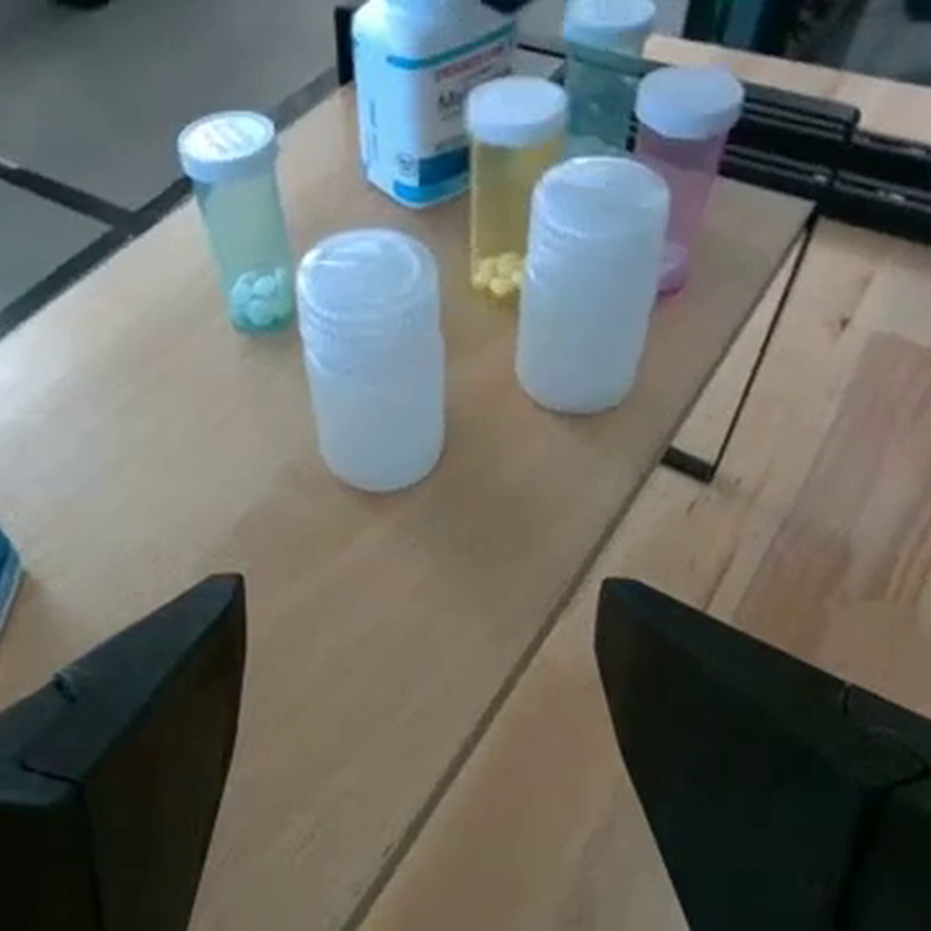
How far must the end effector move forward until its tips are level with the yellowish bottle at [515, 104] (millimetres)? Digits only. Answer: 133
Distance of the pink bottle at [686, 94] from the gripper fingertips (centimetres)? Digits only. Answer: 18.1
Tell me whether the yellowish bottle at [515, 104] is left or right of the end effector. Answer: right
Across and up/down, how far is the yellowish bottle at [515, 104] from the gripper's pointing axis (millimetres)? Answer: right 28, then up 71
